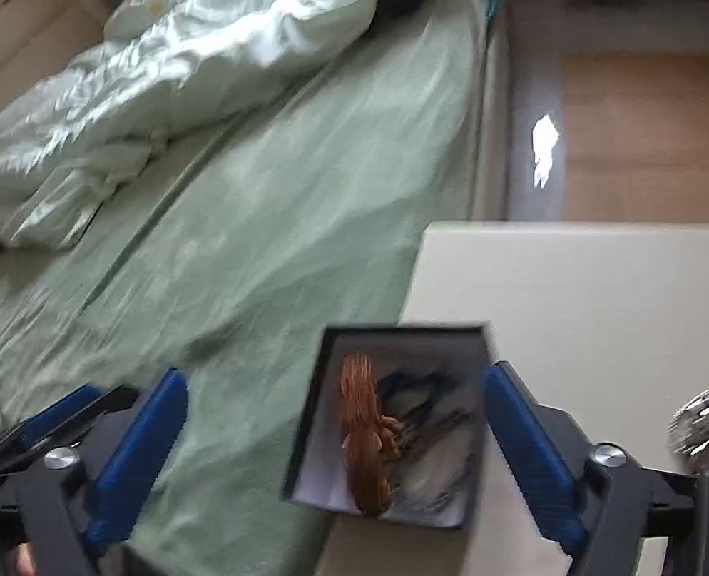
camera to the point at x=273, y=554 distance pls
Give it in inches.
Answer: 10.6 in
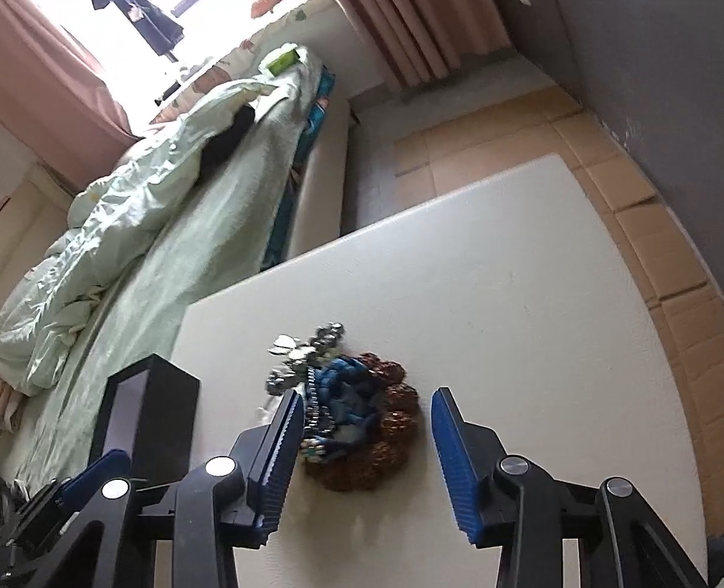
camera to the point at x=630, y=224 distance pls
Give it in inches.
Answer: 25.0 in
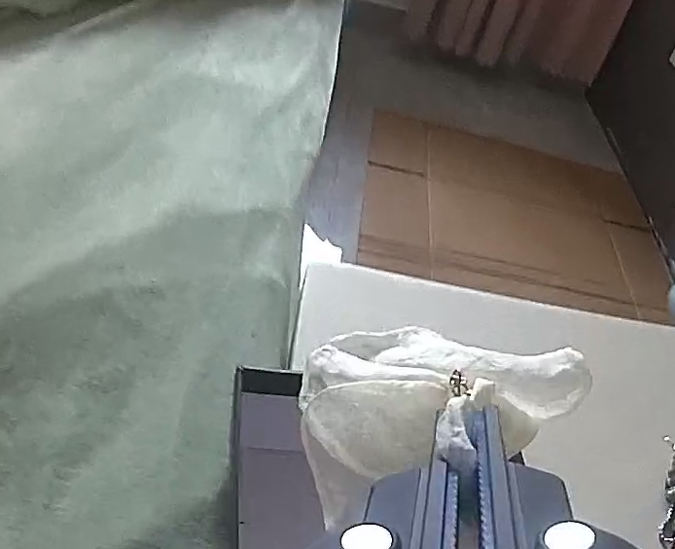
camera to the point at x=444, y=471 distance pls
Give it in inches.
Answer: 3.8 in
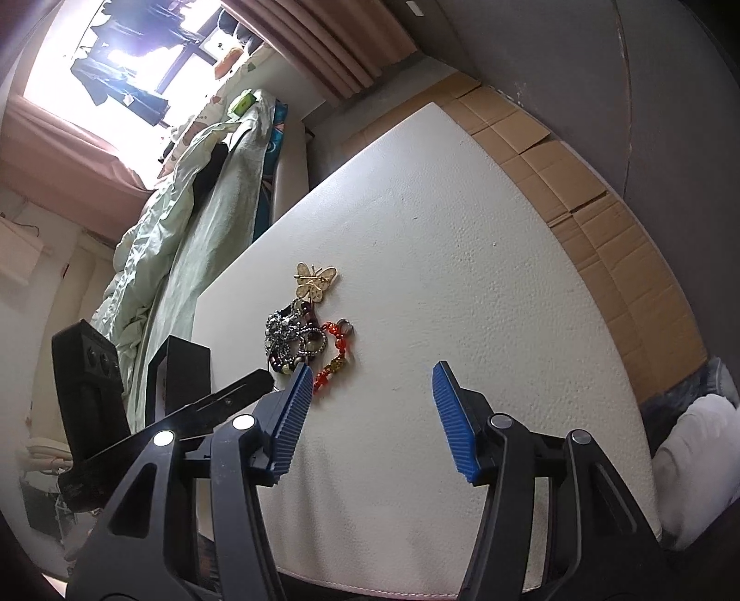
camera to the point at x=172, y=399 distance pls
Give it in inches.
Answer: 9.4 in
